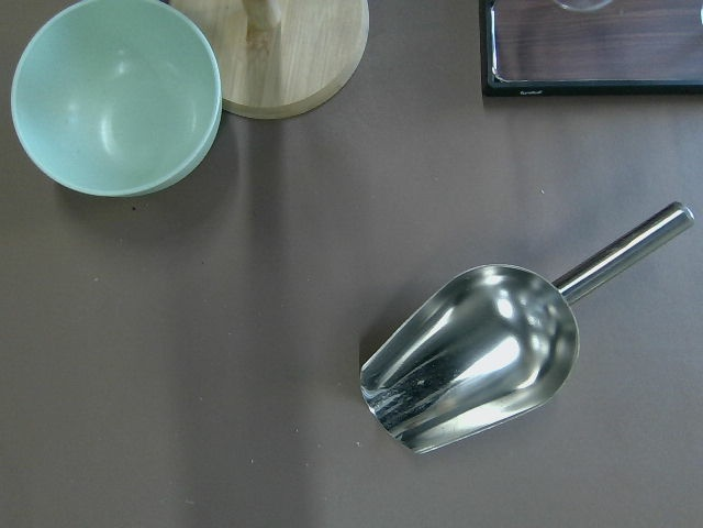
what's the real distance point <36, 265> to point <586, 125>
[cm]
around 41.7 centimetres
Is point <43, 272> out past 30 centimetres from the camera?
yep
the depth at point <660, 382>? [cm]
around 35.9 centimetres
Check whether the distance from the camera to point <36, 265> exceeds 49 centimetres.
nope
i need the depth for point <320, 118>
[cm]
around 38.0 centimetres
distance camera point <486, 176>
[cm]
around 37.4 centimetres
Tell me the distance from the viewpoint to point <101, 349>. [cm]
around 36.4 centimetres
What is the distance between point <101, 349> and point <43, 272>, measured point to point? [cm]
around 7.2 centimetres
